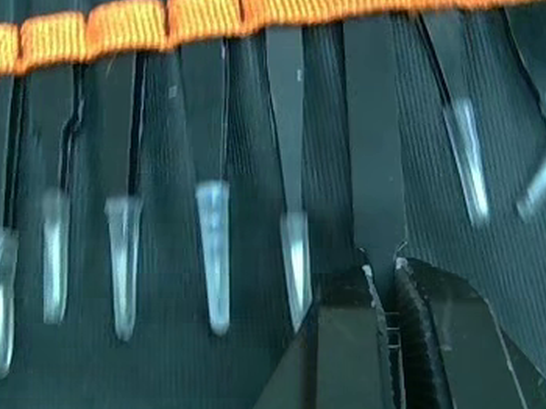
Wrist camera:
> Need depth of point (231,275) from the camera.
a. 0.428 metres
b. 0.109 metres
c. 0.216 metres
b.
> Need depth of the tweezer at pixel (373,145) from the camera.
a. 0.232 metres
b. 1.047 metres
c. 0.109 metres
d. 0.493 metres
c.
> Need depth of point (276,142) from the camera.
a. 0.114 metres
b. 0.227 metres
a.
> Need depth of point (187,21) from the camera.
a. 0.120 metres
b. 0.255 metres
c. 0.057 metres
a.
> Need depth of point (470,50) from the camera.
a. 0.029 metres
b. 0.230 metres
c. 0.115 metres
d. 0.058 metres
c.
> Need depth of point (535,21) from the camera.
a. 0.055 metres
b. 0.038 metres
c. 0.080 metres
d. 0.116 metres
d.
